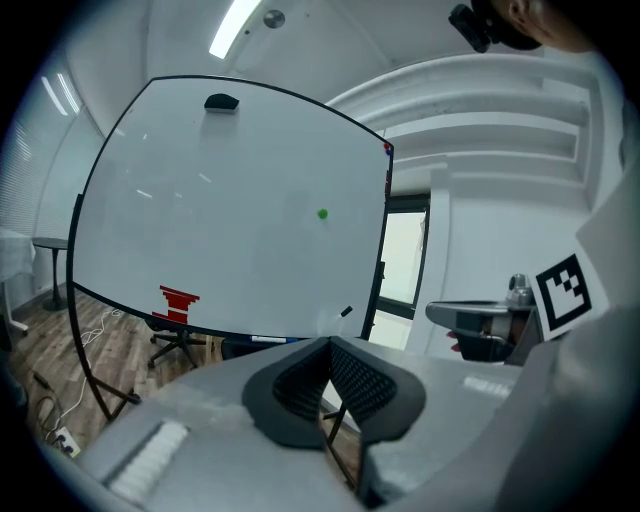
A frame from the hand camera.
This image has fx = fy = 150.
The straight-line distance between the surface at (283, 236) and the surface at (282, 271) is 10.5 centimetres.
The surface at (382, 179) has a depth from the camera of 57.5 centimetres.
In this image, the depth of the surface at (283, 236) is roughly 43.8 centimetres.
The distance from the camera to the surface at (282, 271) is 44.0 centimetres.
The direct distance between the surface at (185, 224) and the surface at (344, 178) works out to 53.3 centimetres.
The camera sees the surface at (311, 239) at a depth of 47.1 centimetres.
